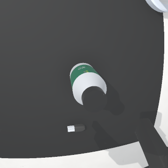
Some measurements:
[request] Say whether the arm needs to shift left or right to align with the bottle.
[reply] Right
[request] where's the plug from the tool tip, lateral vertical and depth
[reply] Right: 15 millimeters, down: 148 millimeters, forward: 140 millimeters
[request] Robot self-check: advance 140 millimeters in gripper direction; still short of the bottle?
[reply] No
